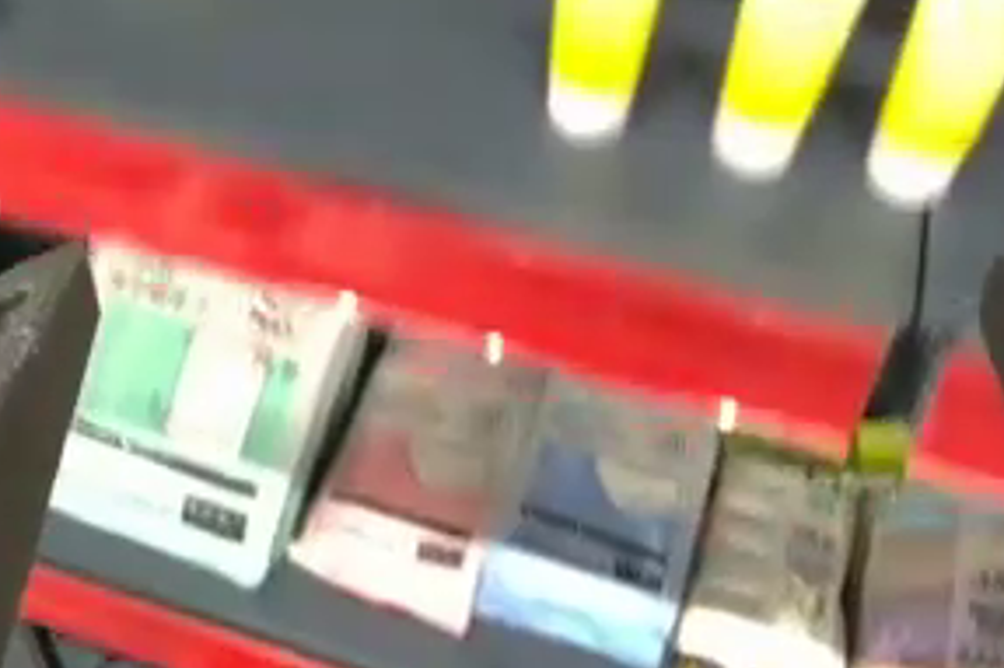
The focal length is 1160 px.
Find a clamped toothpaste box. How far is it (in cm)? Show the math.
Pixel: (582, 575)
Endpoints: (522, 494), (692, 550)
Span in the image = √((692 - 522)² + (550 - 494)²) = 179 px
Actual span ≈ 10.8 cm
Depth = focal length × actual span / span in the image = 1160 × 10.8 / 179 = 70.0 cm
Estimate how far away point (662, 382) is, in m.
0.352
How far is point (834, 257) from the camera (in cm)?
35.0
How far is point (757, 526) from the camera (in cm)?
72.0
